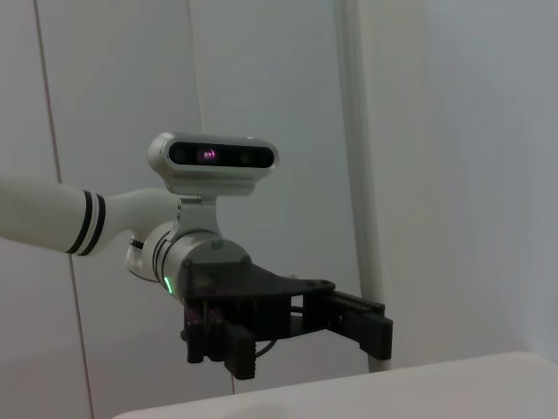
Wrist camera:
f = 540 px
Which has the lower depth value, the spot at (113, 175) or the spot at (448, 170)?
(A) the spot at (113, 175) (B) the spot at (448, 170)
(B)

Report the depth value at the spot at (395, 290).
(A) 1.15 metres (B) 2.28 metres
(A)

Please report the distance between the lens and the spot at (130, 76).
(A) 0.82 metres (B) 1.24 metres
(B)

Quick one: depth of the spot at (358, 105)?
(A) 1.26 metres (B) 0.64 metres
(A)

Report the depth value at the spot at (8, 277).
(A) 1.21 metres (B) 0.60 metres
(A)

Distance of the spot at (232, 88) from camera < 0.7 metres?
(A) Yes (B) No
(B)

